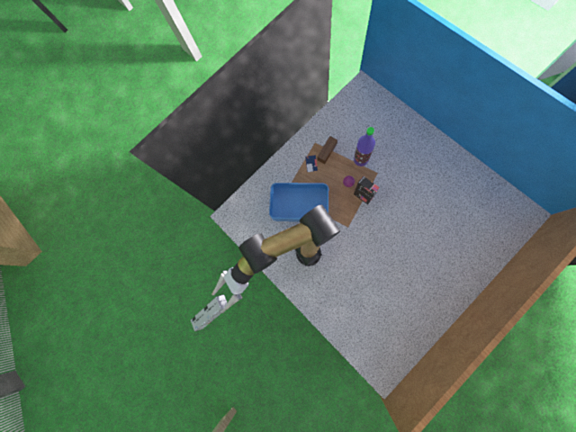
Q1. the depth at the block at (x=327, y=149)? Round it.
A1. 5 feet

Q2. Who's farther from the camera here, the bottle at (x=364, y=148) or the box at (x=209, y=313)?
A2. the bottle

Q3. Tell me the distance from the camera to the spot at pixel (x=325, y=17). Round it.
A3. 5 feet

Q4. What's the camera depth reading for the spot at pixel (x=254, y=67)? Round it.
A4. 5 feet

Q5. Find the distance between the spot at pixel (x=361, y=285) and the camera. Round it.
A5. 5 feet

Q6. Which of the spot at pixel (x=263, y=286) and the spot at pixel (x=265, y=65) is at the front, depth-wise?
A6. the spot at pixel (x=265, y=65)

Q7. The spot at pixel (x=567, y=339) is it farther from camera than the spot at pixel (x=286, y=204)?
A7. yes

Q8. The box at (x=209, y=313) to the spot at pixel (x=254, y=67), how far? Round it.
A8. 3 feet

